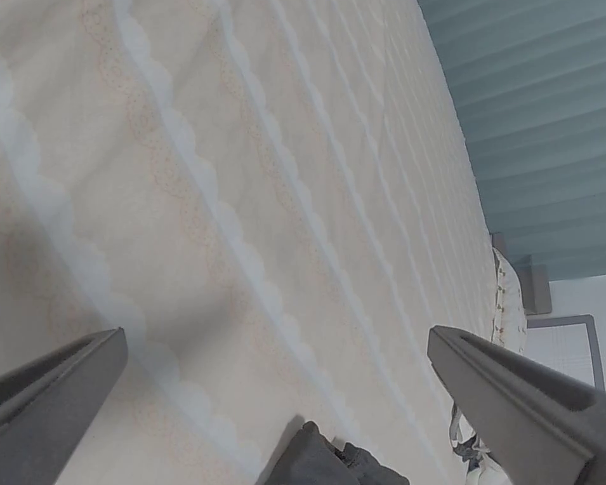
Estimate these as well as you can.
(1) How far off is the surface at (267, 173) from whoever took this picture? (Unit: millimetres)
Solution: 214 mm
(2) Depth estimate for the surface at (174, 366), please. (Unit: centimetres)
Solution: 15.2 cm
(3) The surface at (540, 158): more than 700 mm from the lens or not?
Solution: yep
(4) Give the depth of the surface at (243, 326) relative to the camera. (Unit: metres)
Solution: 0.190 m
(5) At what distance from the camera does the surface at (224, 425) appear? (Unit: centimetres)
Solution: 17.3 cm
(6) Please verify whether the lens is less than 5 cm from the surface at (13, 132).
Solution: nope
